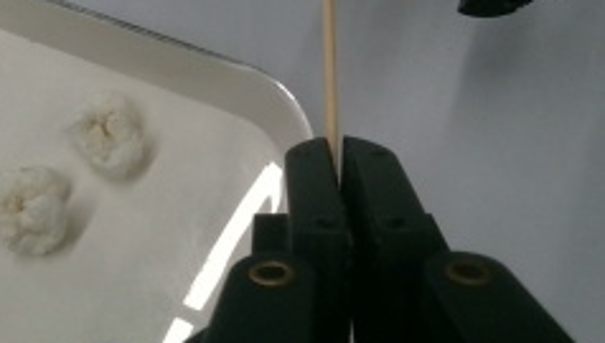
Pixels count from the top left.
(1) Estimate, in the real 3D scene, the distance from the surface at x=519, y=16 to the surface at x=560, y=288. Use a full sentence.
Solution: The distance of the surface at x=519, y=16 from the surface at x=560, y=288 is about 8.2 cm.
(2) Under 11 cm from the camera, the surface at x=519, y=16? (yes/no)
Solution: No.
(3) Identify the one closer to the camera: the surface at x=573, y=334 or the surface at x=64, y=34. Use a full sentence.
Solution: In this photo, of the surface at x=573, y=334 and the surface at x=64, y=34, the one closer to the camera is the surface at x=573, y=334.
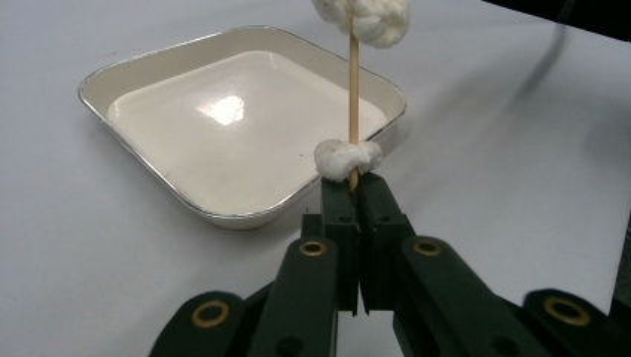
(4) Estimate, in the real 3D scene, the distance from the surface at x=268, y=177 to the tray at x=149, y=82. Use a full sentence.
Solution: The distance of the surface at x=268, y=177 from the tray at x=149, y=82 is about 11.3 cm.
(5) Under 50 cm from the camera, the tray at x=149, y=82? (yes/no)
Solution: Yes.
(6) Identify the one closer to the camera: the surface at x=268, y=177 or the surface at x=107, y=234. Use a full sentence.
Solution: In this photo, of the surface at x=268, y=177 and the surface at x=107, y=234, the one closer to the camera is the surface at x=107, y=234.
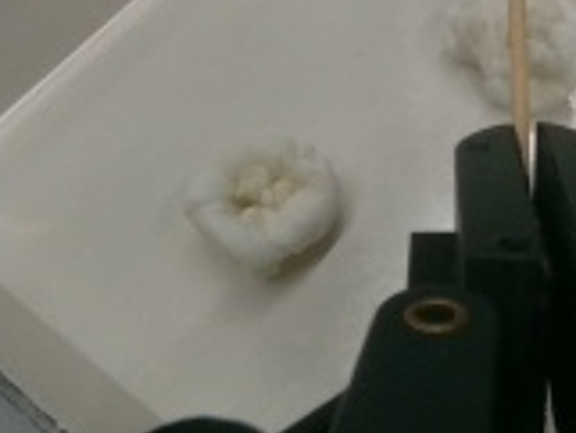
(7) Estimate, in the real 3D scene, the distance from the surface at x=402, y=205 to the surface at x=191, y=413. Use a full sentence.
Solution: The distance of the surface at x=402, y=205 from the surface at x=191, y=413 is about 4.6 cm.
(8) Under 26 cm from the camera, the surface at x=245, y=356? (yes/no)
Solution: Yes.
